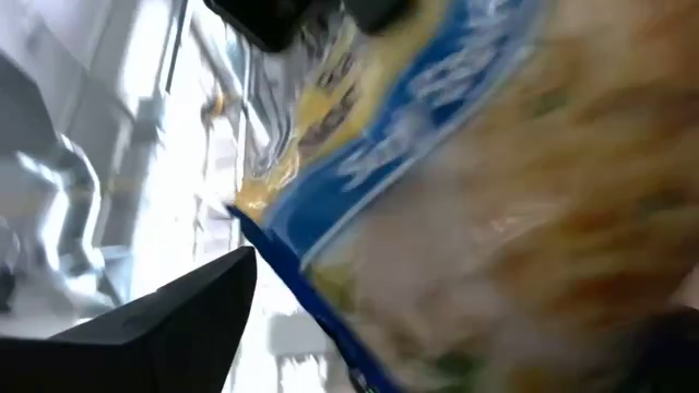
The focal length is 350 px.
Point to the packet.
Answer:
(469, 197)

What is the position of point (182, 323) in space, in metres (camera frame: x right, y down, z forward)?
(-0.032, 0.024, 0.067)

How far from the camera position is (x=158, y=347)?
0.061m

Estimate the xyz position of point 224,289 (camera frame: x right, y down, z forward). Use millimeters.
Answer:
(-30, 21, 84)

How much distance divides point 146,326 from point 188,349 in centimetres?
1.3

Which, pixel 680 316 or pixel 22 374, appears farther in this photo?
pixel 680 316

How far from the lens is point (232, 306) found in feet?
0.288

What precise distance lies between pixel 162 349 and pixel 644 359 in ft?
0.280

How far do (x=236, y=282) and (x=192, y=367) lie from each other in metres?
0.022

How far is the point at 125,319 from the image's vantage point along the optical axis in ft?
0.203

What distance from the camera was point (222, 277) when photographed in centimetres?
8.2

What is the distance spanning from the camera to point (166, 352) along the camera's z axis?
0.206 feet

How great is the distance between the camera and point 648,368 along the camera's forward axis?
61 millimetres

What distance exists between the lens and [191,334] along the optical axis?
0.070 meters

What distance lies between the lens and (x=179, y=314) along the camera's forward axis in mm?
66
